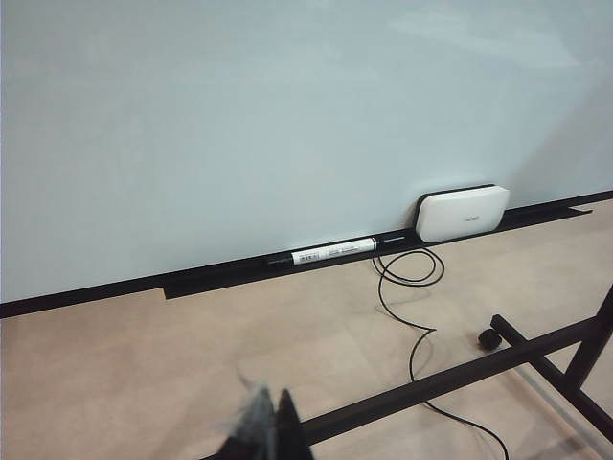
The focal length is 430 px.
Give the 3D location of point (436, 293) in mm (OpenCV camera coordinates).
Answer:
(414, 213, 1481)

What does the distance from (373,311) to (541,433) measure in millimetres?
543

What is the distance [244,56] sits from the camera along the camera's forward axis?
36.8 cm

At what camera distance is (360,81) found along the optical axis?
1.387ft

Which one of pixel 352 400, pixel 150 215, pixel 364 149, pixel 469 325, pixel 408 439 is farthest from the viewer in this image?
pixel 469 325

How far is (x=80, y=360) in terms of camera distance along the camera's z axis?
1166 millimetres

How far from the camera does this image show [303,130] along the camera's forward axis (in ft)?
1.395

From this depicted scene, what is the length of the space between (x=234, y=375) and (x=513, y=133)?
0.915 m

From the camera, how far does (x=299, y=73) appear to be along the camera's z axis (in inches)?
15.53

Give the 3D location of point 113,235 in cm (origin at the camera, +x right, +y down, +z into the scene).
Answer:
(-18.5, 0.4, 40.3)

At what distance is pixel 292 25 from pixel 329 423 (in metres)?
0.580

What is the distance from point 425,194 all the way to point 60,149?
387mm

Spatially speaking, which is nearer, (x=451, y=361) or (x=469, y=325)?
(x=451, y=361)

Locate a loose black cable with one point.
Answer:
[406,323]

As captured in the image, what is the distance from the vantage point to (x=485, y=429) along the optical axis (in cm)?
105.5

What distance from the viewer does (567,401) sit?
1133mm

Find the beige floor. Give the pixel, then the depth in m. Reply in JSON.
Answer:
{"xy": [145, 364], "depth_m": 1.169}

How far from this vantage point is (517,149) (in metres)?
0.561

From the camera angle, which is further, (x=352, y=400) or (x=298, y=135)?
(x=352, y=400)
